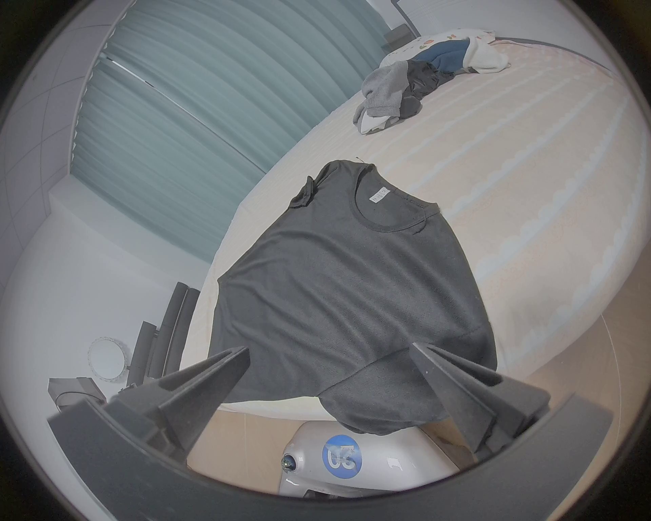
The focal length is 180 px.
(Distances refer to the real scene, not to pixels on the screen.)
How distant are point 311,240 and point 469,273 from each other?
0.254 m

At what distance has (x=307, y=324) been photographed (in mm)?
234

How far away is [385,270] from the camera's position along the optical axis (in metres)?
0.194

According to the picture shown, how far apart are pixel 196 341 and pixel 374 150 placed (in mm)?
863

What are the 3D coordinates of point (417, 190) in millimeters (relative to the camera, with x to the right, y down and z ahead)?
(128, -97, 217)

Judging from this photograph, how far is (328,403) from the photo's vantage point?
156 millimetres

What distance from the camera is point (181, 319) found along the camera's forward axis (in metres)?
1.638

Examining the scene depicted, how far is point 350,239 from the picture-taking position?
25.7 centimetres

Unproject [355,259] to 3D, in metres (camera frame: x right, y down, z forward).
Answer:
(0.041, -0.001, 0.232)

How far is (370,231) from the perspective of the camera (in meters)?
0.238

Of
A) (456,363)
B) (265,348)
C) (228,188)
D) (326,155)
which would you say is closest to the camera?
(456,363)

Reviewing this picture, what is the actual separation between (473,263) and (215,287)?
82.0 cm

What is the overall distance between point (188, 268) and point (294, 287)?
99.46 inches

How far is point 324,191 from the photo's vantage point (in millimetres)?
388

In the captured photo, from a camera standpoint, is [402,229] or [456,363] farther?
[402,229]

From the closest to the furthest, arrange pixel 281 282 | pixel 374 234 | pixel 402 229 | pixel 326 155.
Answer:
pixel 402 229, pixel 374 234, pixel 281 282, pixel 326 155

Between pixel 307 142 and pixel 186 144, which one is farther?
pixel 186 144

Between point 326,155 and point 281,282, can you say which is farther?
point 326,155

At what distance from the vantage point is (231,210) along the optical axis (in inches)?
70.40

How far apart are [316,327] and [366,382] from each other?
3.93 inches

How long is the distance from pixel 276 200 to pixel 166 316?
2.076 metres

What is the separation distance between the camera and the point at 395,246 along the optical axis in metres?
0.200

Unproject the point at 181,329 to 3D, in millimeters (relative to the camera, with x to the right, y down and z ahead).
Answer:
(-1657, 791, 1590)
